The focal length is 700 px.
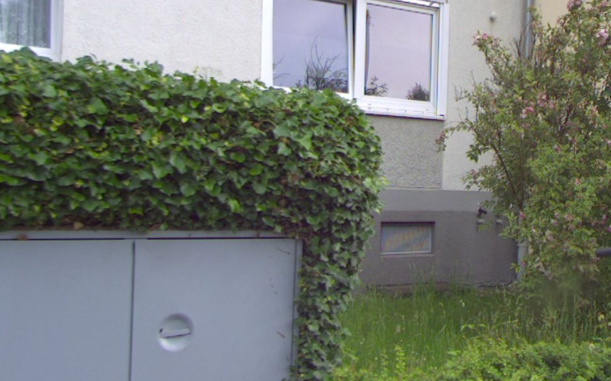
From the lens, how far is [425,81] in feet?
28.0

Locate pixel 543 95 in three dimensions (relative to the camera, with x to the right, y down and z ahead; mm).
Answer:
(2260, -866, 6422)

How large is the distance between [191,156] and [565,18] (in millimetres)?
4343

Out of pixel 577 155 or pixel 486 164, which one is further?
pixel 486 164

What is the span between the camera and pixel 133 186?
112 inches

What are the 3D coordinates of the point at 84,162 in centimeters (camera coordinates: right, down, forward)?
(-84, -10, 281)

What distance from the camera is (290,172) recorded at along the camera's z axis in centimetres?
313

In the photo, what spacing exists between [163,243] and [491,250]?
666cm

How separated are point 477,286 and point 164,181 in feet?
21.6

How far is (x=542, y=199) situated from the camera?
530 centimetres

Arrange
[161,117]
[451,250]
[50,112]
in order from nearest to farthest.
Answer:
[50,112] → [161,117] → [451,250]

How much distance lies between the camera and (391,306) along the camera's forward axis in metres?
6.81

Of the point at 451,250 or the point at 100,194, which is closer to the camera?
the point at 100,194

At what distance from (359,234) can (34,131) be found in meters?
1.49

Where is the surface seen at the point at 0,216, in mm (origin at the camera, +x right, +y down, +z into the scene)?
(-1114, 93, 2707)

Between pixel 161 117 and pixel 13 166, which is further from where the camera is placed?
pixel 161 117

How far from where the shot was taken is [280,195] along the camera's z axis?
3.15 meters

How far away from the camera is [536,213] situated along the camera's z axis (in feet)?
17.7

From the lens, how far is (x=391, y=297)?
24.5ft

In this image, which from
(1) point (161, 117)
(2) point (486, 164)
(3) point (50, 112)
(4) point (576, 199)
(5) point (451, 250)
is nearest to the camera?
(3) point (50, 112)

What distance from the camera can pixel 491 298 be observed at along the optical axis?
7.35 m

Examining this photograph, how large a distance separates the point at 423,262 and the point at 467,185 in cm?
111

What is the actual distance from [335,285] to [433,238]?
212 inches
